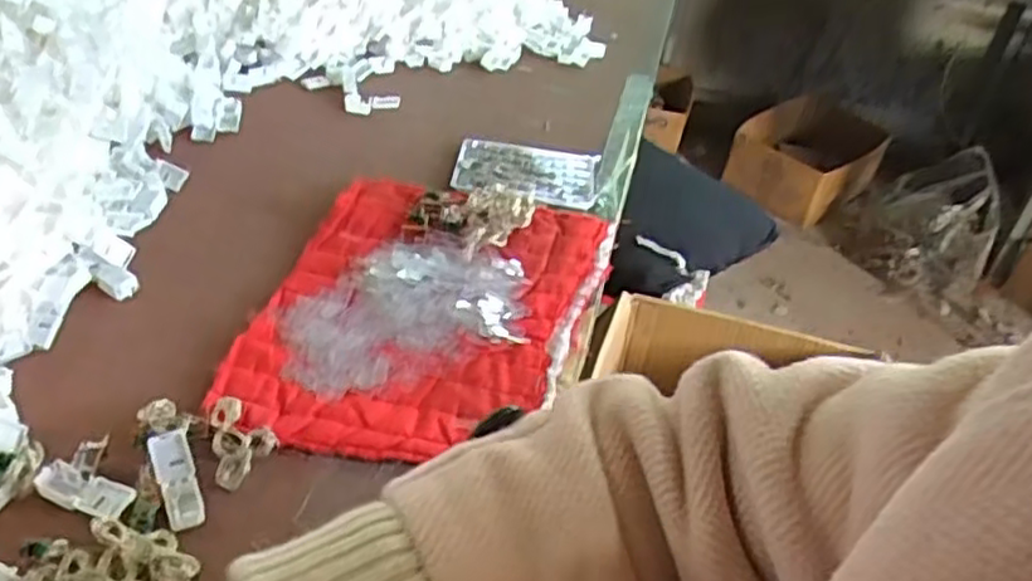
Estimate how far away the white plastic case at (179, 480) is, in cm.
45.5
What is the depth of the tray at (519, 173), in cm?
77.7
